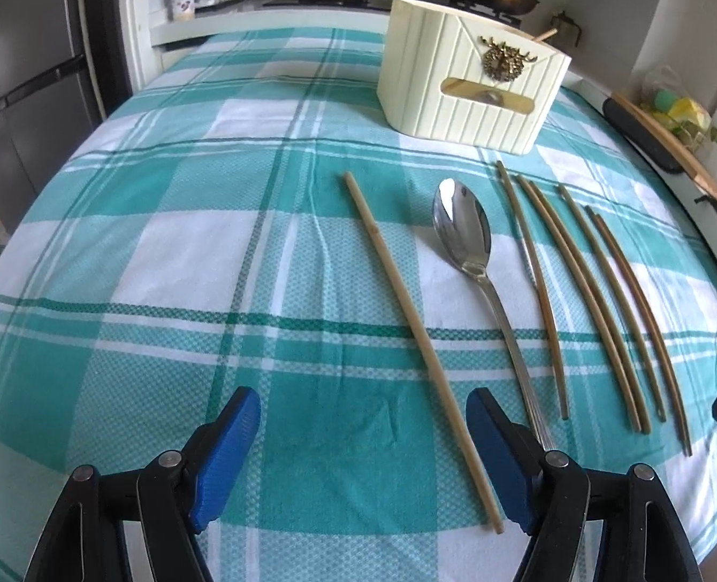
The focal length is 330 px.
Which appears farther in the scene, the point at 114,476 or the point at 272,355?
the point at 272,355

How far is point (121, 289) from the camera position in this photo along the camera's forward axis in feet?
0.514

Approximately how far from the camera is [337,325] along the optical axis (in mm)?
161

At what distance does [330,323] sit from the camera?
16.2 centimetres

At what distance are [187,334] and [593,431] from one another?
0.735 ft

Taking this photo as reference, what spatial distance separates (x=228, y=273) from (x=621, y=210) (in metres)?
0.398

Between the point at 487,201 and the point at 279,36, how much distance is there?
56.6 cm

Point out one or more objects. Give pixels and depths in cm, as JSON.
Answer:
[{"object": "pale chopstick", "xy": [425, 341], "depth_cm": 15.8}, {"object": "cream holder", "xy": [471, 77], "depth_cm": 22.8}, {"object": "spoon", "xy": [463, 238], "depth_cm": 19.1}]

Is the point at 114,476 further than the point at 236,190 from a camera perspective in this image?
No

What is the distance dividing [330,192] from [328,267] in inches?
2.65

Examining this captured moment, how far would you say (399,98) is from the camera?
0.262 metres

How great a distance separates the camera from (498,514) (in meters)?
0.111

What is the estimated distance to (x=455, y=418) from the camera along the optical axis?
13.8 cm

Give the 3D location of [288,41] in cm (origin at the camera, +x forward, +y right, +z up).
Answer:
(47.1, -12.9, 46.0)

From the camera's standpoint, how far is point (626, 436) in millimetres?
136

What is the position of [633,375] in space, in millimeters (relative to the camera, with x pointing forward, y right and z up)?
(156, 181, -54)

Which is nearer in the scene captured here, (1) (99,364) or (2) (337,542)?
(2) (337,542)

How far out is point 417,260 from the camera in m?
0.192
